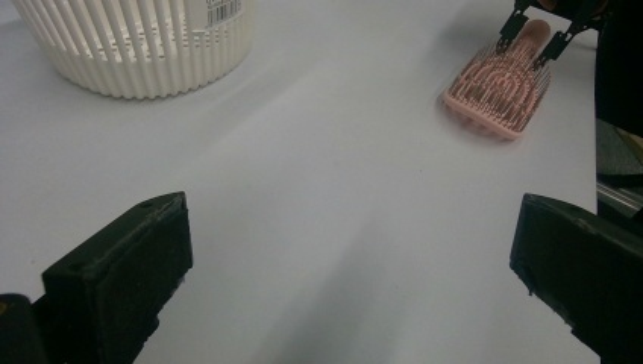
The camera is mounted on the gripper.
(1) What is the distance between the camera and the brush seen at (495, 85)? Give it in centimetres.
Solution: 29.3 centimetres.
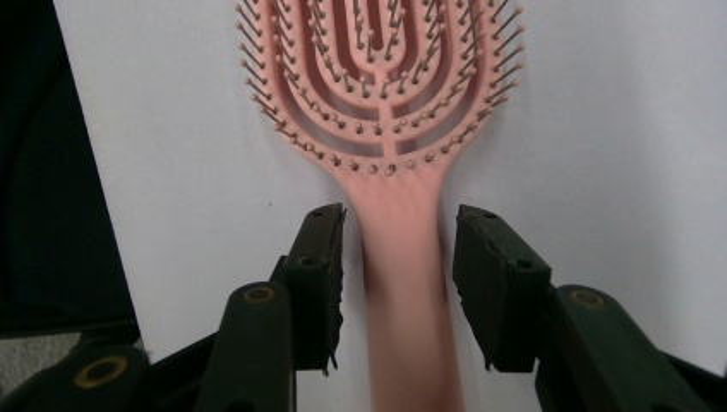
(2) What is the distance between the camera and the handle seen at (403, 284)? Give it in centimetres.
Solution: 8.5 centimetres.
